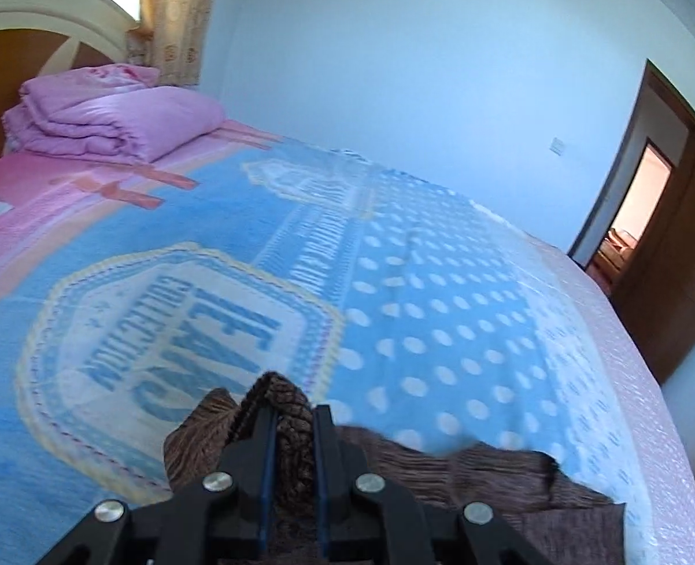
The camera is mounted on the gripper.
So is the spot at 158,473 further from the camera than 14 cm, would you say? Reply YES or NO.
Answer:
YES
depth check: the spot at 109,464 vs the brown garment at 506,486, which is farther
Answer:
The brown garment at 506,486
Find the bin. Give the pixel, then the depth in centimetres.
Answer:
Not visible
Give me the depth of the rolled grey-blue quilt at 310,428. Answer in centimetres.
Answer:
Not visible
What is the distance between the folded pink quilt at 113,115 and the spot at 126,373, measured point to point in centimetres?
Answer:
62.8 cm
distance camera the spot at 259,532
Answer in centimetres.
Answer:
5.4 cm
